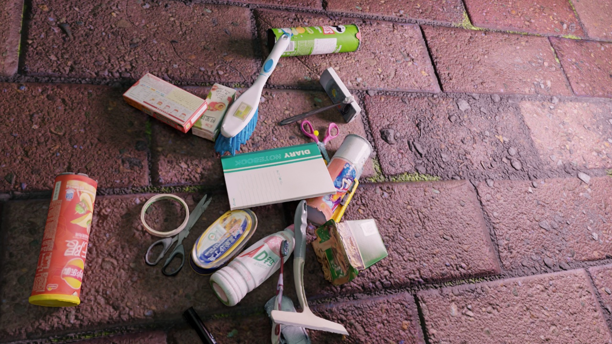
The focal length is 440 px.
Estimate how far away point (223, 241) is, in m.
0.799
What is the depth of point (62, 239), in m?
0.697
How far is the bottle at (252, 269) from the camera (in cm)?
82.2
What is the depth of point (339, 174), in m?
0.903
